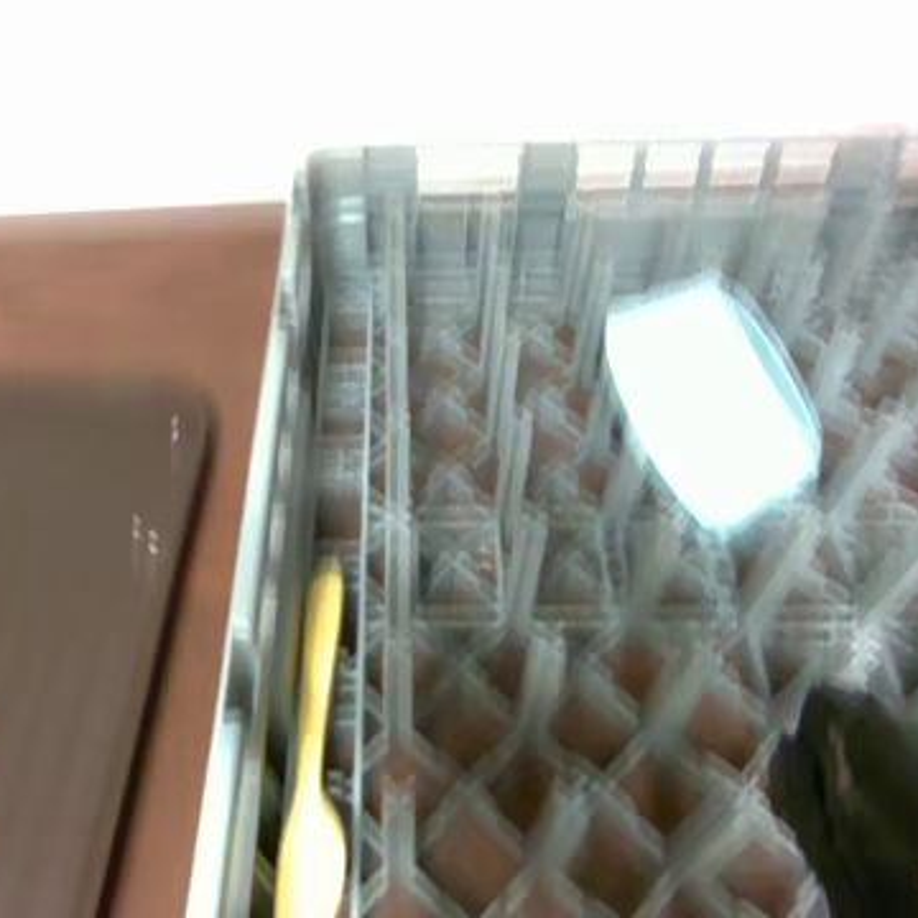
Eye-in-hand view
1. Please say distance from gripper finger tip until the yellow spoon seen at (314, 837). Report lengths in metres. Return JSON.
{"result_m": 0.230}
